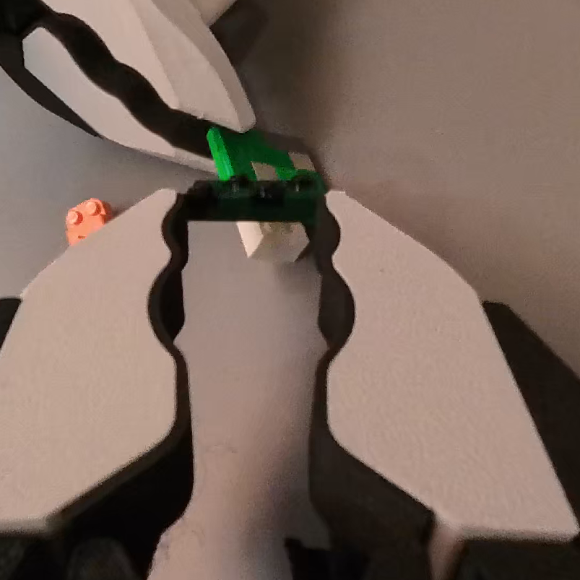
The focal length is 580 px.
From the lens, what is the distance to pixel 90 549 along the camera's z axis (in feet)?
0.20

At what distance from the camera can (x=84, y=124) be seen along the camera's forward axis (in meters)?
0.20

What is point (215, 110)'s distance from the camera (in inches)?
6.38

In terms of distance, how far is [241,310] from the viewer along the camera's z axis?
175 mm

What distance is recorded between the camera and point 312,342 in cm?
16.3

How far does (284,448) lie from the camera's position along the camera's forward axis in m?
0.15

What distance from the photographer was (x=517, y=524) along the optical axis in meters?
0.07
